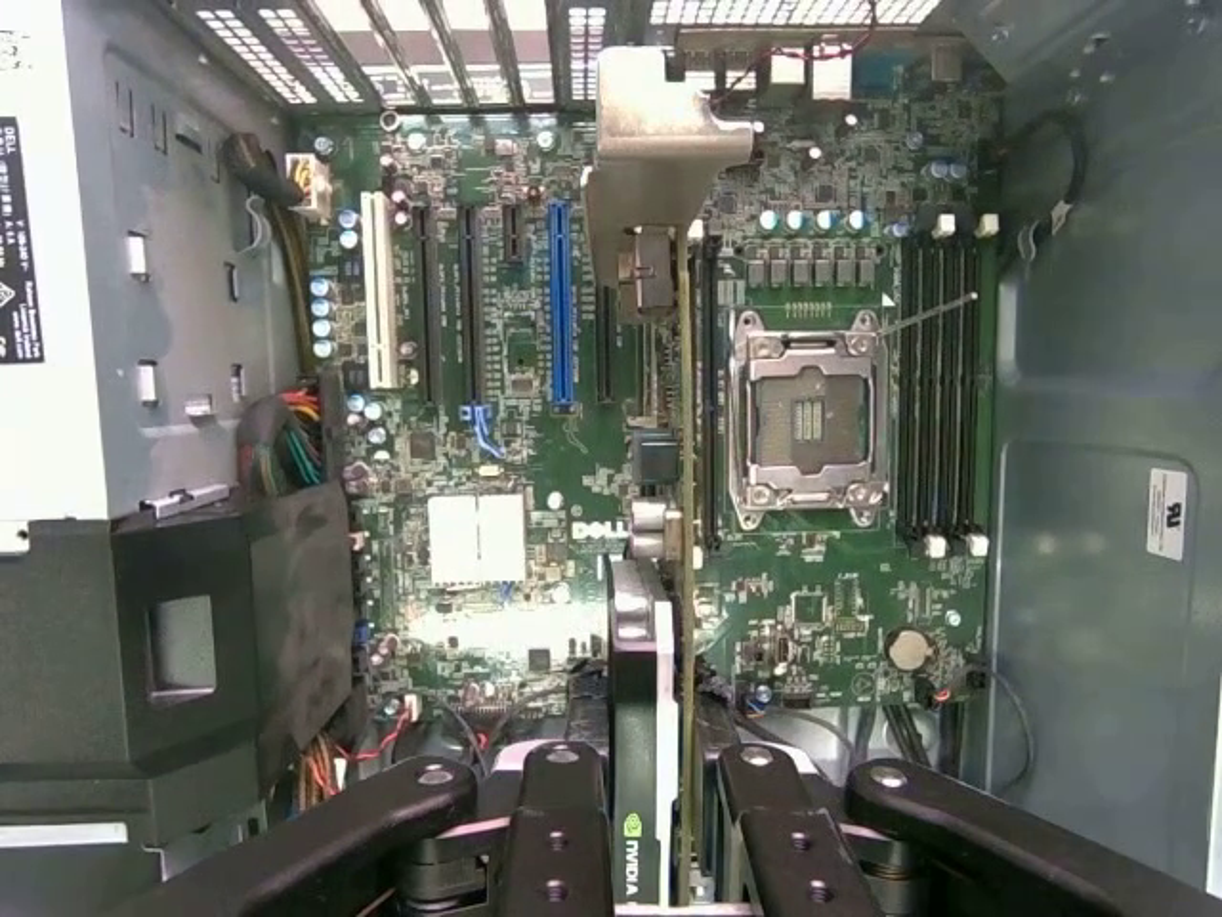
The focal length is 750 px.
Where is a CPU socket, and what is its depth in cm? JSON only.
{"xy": [808, 390], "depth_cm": 35.4}
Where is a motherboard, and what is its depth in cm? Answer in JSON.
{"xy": [510, 459], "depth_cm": 35.5}
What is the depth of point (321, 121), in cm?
33.6
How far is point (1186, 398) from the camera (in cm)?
24.5
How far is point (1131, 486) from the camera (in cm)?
27.2
